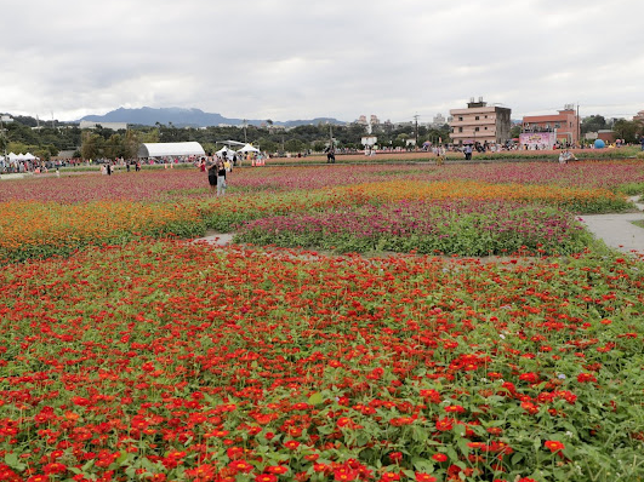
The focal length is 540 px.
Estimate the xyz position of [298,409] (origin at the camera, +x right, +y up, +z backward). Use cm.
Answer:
(-15, -107, -342)

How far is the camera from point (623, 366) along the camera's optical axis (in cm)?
417

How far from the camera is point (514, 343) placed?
4303 millimetres

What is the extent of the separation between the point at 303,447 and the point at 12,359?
353cm

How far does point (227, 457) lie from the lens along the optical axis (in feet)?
9.49

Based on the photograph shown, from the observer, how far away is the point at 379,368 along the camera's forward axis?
3.55m

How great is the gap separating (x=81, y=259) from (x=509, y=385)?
24.0 ft

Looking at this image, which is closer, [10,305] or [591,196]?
[10,305]

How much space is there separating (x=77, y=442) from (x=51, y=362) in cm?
133

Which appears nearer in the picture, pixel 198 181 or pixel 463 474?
pixel 463 474

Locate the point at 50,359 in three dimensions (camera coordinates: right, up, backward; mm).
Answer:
(-2372, -1033, -4635)

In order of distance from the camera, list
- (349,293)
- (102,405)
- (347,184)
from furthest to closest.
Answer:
(347,184) → (349,293) → (102,405)

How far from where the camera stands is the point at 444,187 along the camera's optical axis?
51.8 ft

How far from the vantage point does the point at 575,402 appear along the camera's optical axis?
11.3 feet

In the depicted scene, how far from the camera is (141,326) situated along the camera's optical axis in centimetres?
536

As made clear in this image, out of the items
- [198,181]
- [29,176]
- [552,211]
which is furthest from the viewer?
[29,176]

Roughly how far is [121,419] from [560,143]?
58.6 meters

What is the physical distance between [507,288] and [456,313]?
3.61ft

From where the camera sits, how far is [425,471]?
2.80m

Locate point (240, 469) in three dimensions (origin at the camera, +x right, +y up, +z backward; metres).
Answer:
(-0.40, -1.13, -2.67)

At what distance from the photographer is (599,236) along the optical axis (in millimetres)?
10171

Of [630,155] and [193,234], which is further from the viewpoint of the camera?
[630,155]

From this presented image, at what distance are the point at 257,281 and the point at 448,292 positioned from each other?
2.28m
